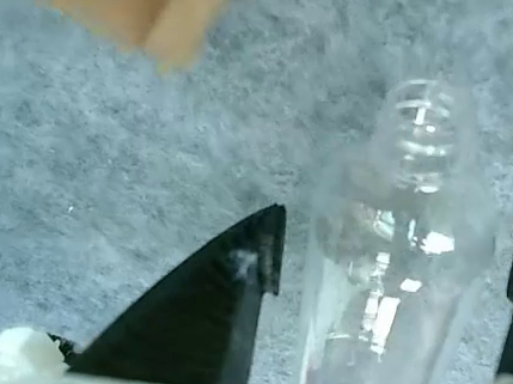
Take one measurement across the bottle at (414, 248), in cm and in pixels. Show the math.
Physical size: about 5.0 cm
Edges: (309, 238), (491, 256)
Apparent size = sqrt((491 - 309)^2 + (256 - 238)^2) = 183 px
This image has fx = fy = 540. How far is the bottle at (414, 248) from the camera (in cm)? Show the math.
Distance = focal length * physical size / apparent size = 540 * 5.0 / 183 = 14.8 cm
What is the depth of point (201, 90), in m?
0.136
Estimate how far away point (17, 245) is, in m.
0.191
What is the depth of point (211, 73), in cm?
13.3
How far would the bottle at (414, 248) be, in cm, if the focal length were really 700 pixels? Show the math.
Distance = focal length * physical size / apparent size = 700 * 5.0 / 183 = 19.1 cm
